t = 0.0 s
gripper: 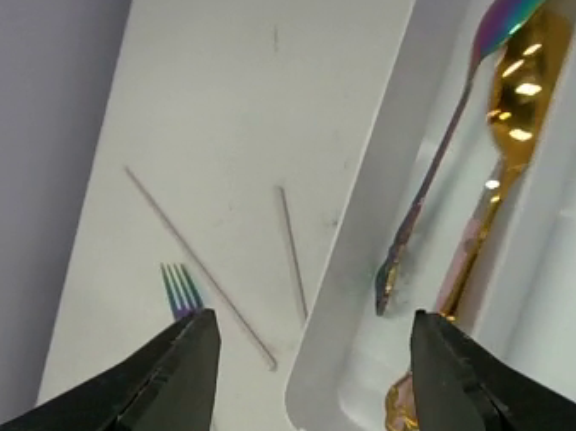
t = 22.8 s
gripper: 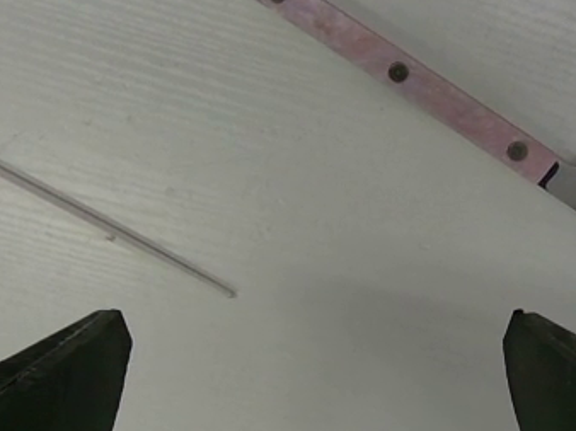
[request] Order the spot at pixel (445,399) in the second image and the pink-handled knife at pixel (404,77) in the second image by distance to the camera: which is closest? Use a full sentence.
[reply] The spot at pixel (445,399) in the second image and the pink-handled knife at pixel (404,77) in the second image differ in depth, and the closer of them is the pink-handled knife at pixel (404,77) in the second image.
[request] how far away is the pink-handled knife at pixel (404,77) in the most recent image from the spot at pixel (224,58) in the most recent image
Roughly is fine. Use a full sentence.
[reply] The real-world distance between the spot at pixel (224,58) in the most recent image and the pink-handled knife at pixel (404,77) in the most recent image is approximately 6 centimetres.
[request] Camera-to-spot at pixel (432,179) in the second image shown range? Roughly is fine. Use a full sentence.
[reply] The spot at pixel (432,179) in the second image shown has a depth from the camera of 23 centimetres.
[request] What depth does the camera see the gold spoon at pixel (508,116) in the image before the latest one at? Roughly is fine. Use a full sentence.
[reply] The gold spoon at pixel (508,116) in the image before the latest one appears at a camera distance of 31 centimetres.
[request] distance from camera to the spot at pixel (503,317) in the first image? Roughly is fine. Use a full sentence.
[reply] The depth of the spot at pixel (503,317) in the first image is 32 centimetres.
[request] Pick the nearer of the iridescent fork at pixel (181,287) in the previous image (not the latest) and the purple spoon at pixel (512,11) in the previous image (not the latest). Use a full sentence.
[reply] In the depth comparison of the iridescent fork at pixel (181,287) in the previous image (not the latest) and the purple spoon at pixel (512,11) in the previous image (not the latest), the closer one is the purple spoon.
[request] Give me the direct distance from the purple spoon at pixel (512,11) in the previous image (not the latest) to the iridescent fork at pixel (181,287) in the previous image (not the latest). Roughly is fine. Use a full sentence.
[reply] The distance from the purple spoon at pixel (512,11) in the previous image (not the latest) to the iridescent fork at pixel (181,287) in the previous image (not the latest) is 31 centimetres.
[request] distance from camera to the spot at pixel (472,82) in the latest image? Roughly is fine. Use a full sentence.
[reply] The depth of the spot at pixel (472,82) in the latest image is 22 centimetres.
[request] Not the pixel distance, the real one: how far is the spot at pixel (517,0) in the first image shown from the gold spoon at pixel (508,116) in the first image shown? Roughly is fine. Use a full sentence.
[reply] Taking depth into account, the spot at pixel (517,0) in the first image shown and the gold spoon at pixel (508,116) in the first image shown are 6 centimetres apart.
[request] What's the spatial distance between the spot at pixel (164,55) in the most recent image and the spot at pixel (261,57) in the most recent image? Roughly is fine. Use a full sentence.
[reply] The spot at pixel (261,57) in the most recent image lies at a distance from the spot at pixel (164,55) in the most recent image of about 3 centimetres.
